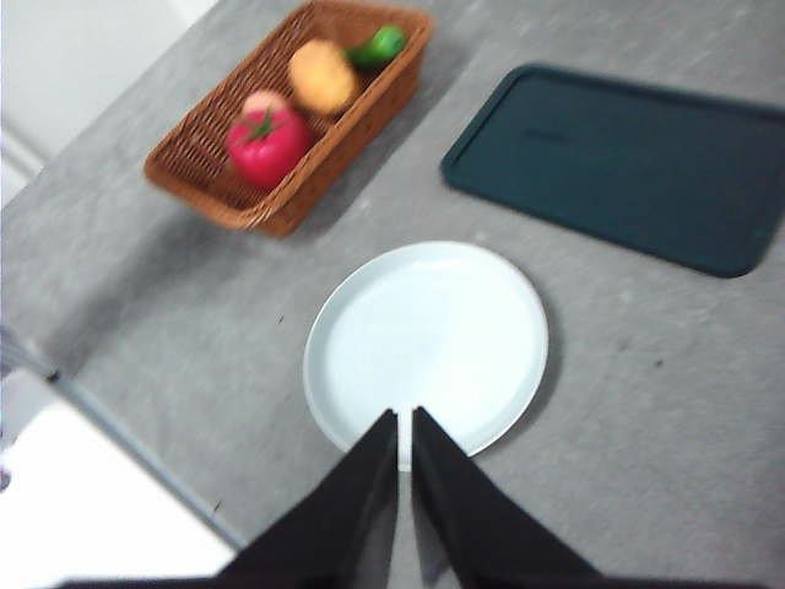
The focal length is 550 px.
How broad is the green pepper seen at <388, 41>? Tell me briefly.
I'd put it at 1.1 in.
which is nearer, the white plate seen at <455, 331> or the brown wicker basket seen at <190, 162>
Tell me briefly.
The white plate is closer to the camera.
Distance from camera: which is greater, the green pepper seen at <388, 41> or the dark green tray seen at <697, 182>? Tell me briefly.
My answer is the green pepper.
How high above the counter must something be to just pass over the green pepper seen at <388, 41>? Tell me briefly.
It reaches 3.0 in.
